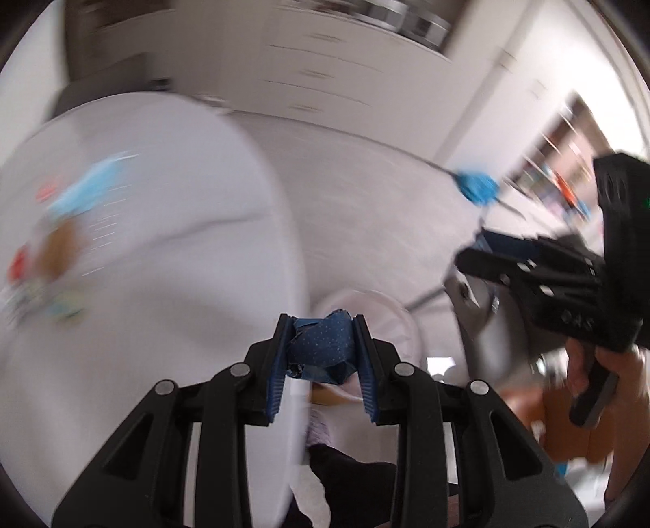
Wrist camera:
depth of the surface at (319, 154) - 1599 mm
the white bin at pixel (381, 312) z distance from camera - 598 mm
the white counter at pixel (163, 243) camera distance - 260 mm
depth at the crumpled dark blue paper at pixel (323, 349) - 96 mm
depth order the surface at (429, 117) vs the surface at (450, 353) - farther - the surface at (429, 117)
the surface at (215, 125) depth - 394 mm
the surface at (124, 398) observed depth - 167 mm
